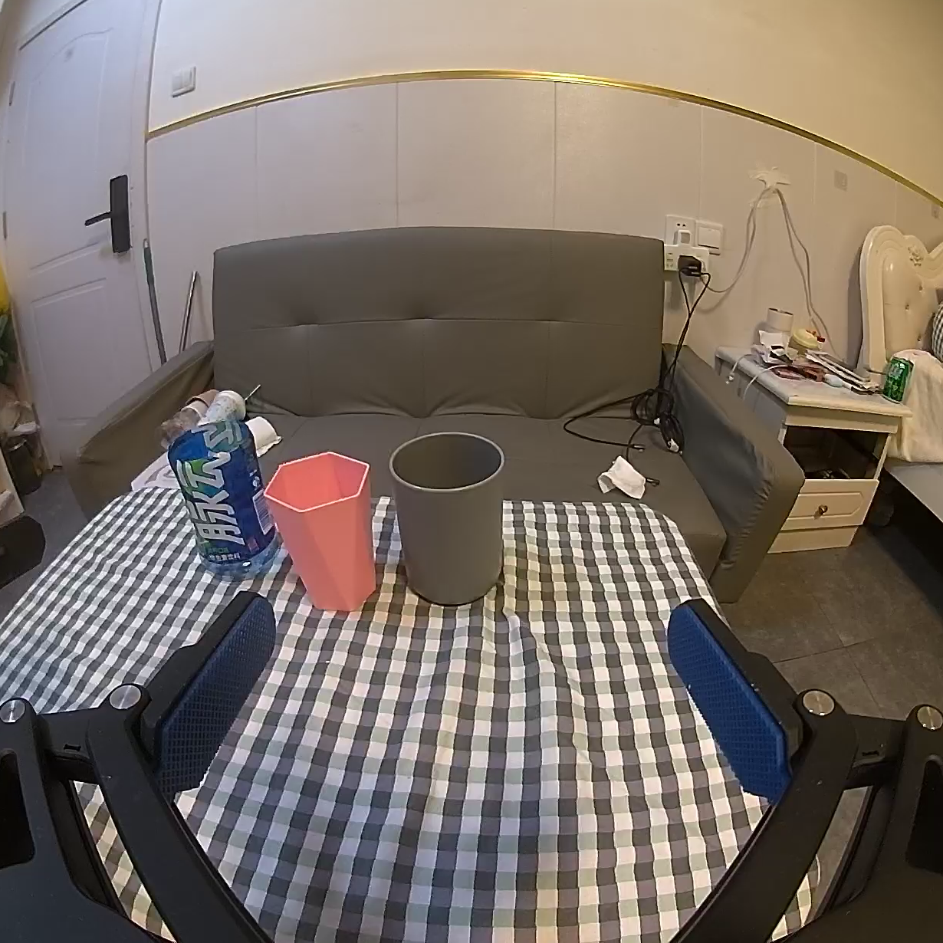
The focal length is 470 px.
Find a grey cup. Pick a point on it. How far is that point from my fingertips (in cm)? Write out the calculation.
Where the fingertips would meet: pixel (477, 591), depth ≈ 12.9 cm
Grey cup: pixel (445, 574), depth ≈ 29.9 cm
Ahead = object depth − fingertip depth = 29.9 − 12.9 = 17.0 cm
Right of the fingertips ≈ -1.9 cm
Down from the fingertips ≈ 3.6 cm
Straight-line distance = √(ahead² + right² + down²) = √(17.0² + (-1.9)² + 3.6²) = 17.5 cm
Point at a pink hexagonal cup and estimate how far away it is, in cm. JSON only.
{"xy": [318, 529], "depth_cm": 26.5}
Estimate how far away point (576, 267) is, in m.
1.014
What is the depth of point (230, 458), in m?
0.287
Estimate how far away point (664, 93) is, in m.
0.866
